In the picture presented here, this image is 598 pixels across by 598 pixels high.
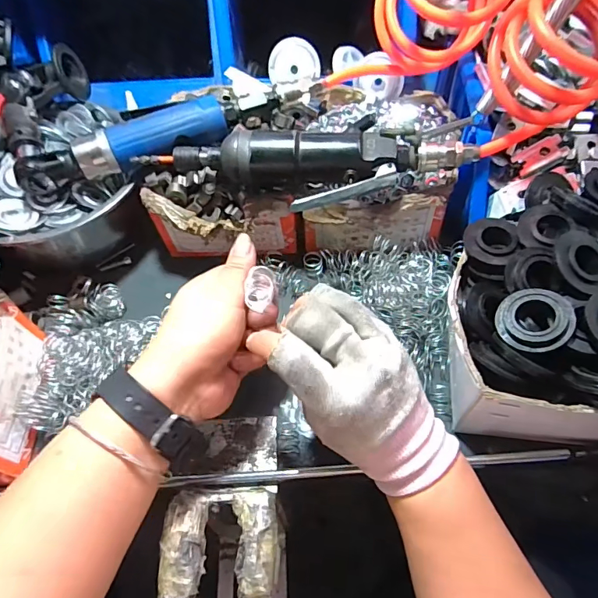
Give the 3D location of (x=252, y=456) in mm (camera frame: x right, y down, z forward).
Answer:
(-35, 123, 324)

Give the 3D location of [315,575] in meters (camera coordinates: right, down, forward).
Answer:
(0.032, 0.522, 0.758)

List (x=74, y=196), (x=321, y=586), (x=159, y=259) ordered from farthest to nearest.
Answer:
(x=321, y=586)
(x=159, y=259)
(x=74, y=196)

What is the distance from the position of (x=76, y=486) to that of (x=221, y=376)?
3.93 inches

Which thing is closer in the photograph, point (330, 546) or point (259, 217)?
point (259, 217)

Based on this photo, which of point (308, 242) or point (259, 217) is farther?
point (308, 242)

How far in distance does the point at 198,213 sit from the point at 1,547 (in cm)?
28.7

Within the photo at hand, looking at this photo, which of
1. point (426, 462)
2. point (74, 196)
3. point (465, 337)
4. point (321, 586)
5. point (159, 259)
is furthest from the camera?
point (321, 586)

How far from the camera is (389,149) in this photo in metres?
0.355

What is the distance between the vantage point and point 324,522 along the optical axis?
80.3 cm

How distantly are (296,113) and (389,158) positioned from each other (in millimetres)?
130

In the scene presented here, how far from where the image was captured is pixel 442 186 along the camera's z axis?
385 mm

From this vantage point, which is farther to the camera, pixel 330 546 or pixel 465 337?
pixel 330 546

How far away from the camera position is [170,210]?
393 millimetres

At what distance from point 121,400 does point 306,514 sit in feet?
2.256

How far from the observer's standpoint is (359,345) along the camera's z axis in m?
0.240

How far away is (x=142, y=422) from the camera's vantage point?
24.5cm

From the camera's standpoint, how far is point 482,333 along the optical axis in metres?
0.295

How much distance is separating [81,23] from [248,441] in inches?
22.06

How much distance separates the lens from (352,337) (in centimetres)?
24.0

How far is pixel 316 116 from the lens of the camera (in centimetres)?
44.5

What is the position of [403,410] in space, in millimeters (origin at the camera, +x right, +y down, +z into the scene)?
(62, 66, 245)

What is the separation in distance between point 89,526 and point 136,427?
0.058m
